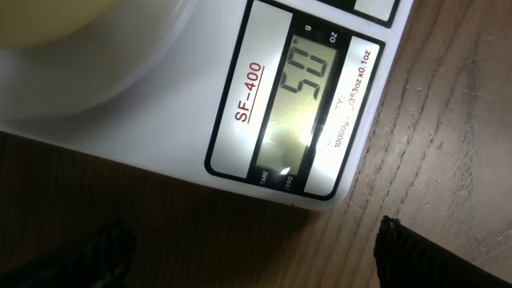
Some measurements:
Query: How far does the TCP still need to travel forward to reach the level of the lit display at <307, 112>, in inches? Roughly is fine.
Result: 1
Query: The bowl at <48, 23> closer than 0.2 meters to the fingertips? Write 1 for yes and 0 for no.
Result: 1
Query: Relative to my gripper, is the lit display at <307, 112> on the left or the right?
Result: right
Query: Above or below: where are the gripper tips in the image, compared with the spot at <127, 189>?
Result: below
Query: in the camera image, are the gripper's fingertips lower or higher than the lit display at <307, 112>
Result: lower
